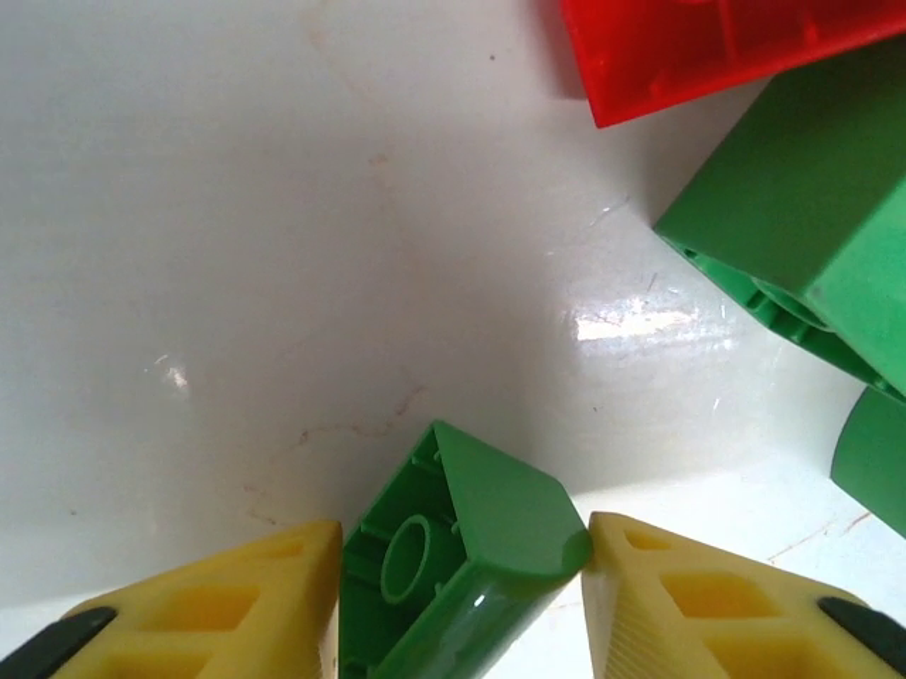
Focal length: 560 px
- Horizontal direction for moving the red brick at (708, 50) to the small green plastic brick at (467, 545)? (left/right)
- Left.
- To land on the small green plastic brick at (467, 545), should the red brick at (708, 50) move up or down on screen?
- Down.
